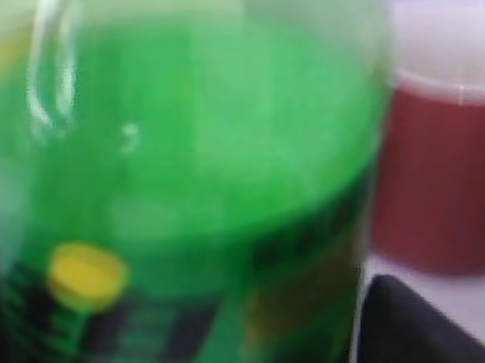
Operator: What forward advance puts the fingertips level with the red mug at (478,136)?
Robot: 0.078 metres
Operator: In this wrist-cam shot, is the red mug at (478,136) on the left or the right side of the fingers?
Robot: right
